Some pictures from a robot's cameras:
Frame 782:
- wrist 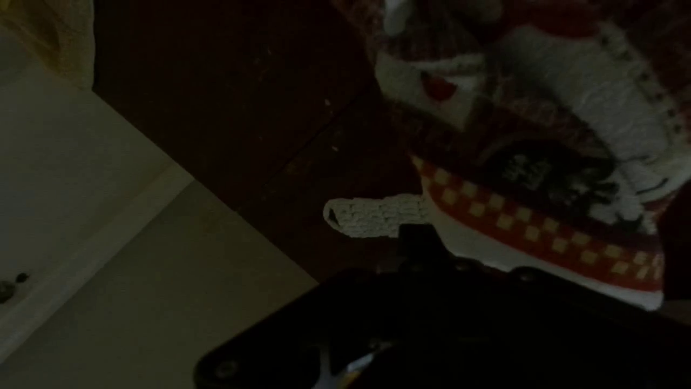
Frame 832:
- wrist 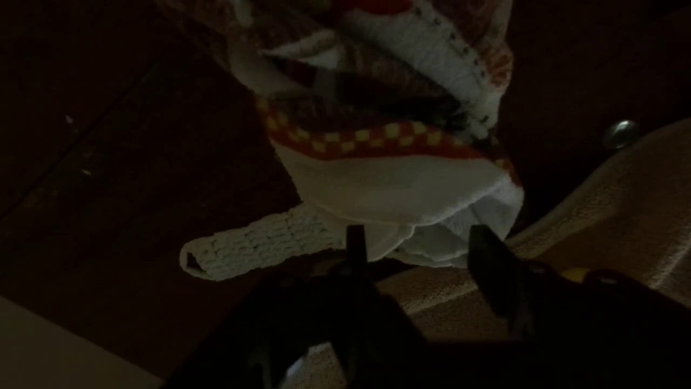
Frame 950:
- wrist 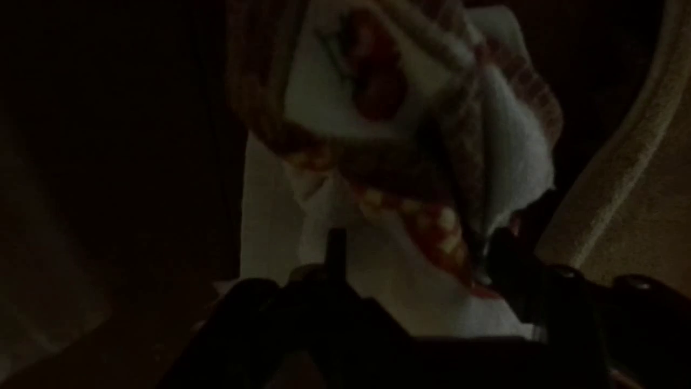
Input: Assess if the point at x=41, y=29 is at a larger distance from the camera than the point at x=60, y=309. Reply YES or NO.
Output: NO
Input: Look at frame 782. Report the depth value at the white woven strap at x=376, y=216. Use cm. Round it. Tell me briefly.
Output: 32 cm or so.
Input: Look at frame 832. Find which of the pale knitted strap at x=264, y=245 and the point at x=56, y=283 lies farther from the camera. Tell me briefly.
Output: The point at x=56, y=283 is further away.
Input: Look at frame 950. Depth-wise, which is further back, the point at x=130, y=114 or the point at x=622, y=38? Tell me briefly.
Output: The farther one is the point at x=622, y=38.
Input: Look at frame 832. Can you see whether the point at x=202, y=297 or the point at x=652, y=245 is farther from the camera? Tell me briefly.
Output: the point at x=202, y=297
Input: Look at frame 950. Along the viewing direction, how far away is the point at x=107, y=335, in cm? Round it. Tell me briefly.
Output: 26 cm from the camera.
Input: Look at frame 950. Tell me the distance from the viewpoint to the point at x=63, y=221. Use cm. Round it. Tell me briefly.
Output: About 20 cm.
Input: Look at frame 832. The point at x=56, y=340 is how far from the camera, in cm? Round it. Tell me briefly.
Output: Roughly 38 cm from the viewpoint.
